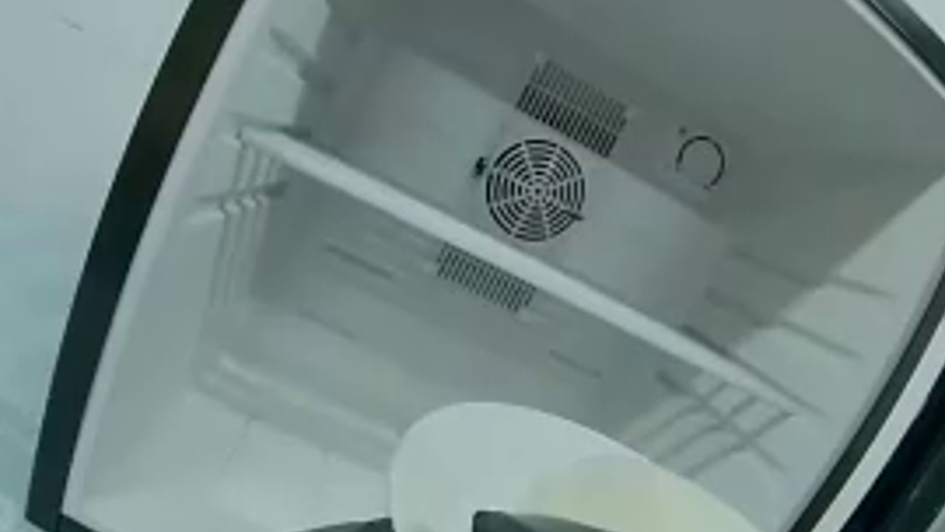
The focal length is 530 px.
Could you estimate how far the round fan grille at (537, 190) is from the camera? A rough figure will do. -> 0.41 meters
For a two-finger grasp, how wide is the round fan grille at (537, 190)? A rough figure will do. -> 0.08 meters
